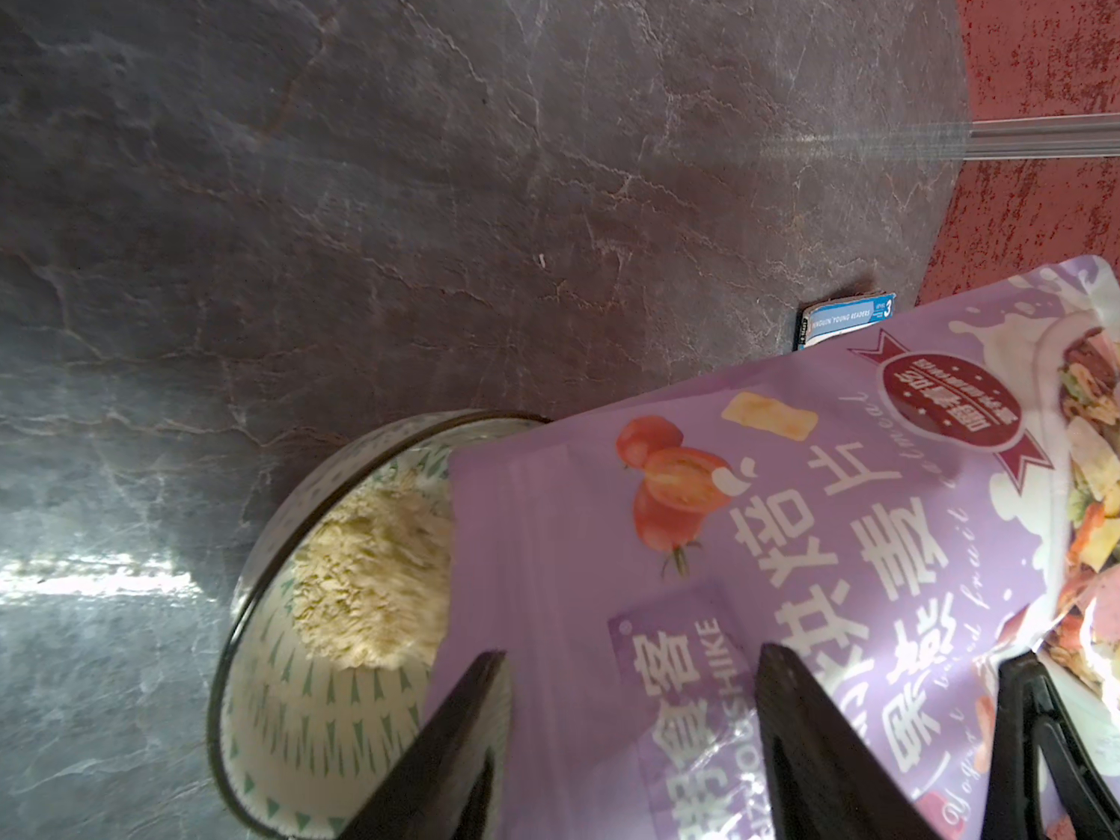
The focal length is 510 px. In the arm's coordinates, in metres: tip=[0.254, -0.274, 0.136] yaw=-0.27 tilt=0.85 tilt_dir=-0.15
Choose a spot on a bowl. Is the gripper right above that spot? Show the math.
Bowl: at (313, 725)
Going straight down, the gripper lands at: (634, 674)
Offset right in the picture ≈ -0.038 m
Offset up in the picture ≈ -0.049 m
Picture right, in the arm's axes = (cos(yaw), sin(yaw)) = (cos(-0.27), sin(-0.27)) = (0.964, -0.267)
Picture up, in the arm's axes = (-sin(yaw), cos(yaw)) = (0.267, 0.964)
Move = offset right × picture right + offset up × picture up = -0.038 × (0.964, -0.267) + (-0.049) × (0.267, 0.964) = (-0.050, -0.037) m
New position = tip + move = (0.254, -0.274) + (-0.050, -0.037) = (0.204, -0.311) m
Length of the move = √((-0.050)² + (-0.037)²) = 0.062 m
Lined up (within 0.02 m)? 0.062 ≥ 0.02, so no
